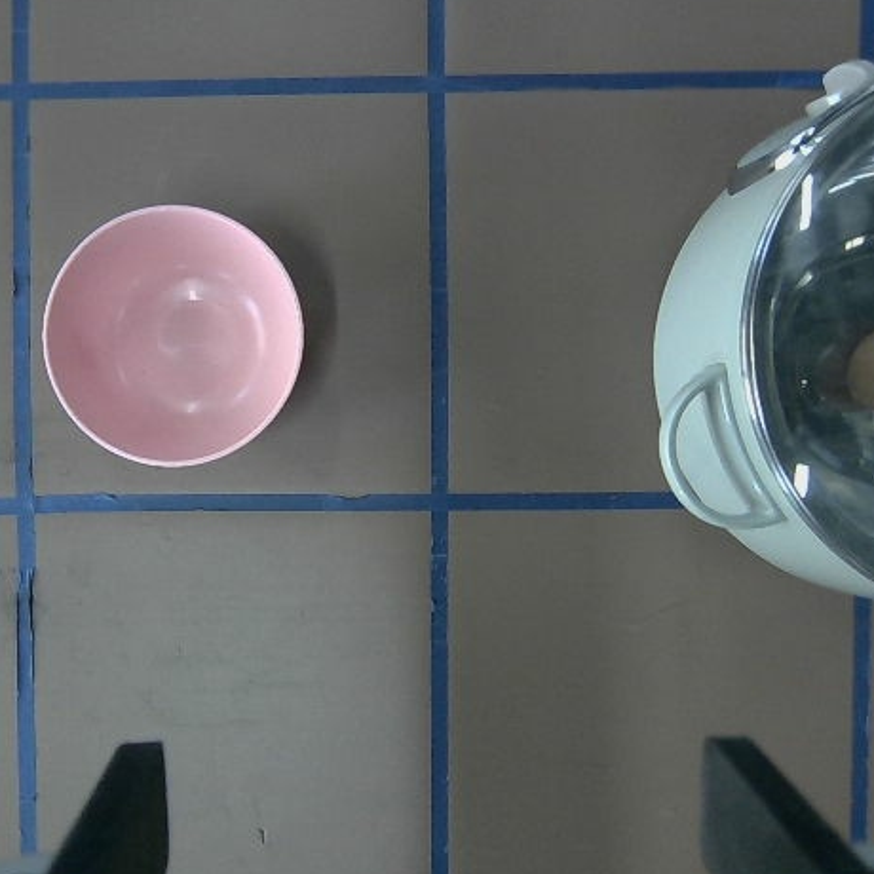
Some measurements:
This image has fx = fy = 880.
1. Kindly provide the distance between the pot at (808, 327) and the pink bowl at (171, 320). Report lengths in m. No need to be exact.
0.34 m.
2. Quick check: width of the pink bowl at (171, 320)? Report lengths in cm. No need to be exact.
13 cm.
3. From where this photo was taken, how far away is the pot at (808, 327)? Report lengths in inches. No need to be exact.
18 in.
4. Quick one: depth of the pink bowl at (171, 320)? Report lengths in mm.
502 mm.
